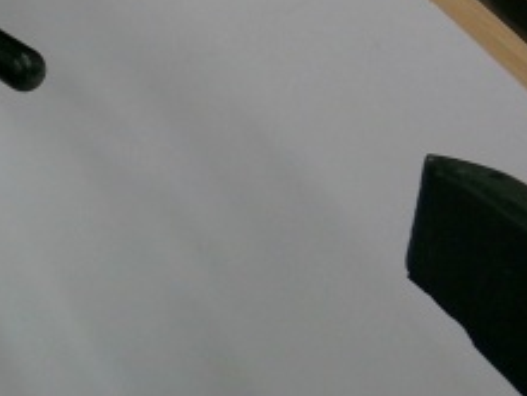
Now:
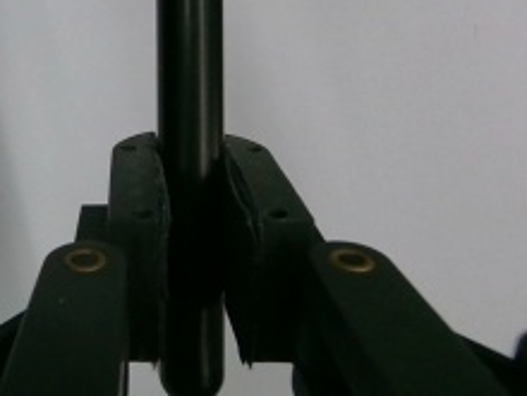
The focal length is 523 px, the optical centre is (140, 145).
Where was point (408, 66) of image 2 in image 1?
[329, 92]
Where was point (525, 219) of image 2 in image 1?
hidden
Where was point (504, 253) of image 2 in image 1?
hidden
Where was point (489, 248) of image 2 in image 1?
hidden
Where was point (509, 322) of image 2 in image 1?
hidden
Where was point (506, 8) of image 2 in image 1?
[395, 16]
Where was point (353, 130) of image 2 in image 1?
[302, 161]
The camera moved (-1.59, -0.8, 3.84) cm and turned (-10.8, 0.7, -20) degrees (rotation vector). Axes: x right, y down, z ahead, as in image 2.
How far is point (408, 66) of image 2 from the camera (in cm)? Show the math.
In image 1: (329, 92)
Lens distortion: small
Without the rotation = (329, 92) rotated by (10.8, -0.7, 20) degrees = (351, 61)
Parallax in x = 351 - 408 = -57 px
Pixels from centre = 351 - 140 = 211 px
Depth = (focal length · move right - pixels from centre · move ahead) / parallax = (523 · (-1.59) - 211 · 3.84) / (-57) = (-831.57 - 810.24) / (-57) = -1641.81 / (-57) = 28.8 cm
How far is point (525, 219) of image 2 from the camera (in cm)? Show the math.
In image 1: hidden, so can't triangulate
Estimated depth ≈ 29.2 cm
